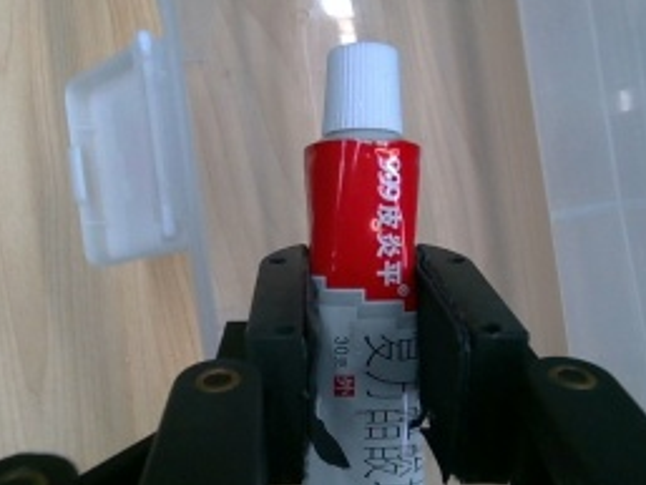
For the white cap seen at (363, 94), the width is 1.2cm.
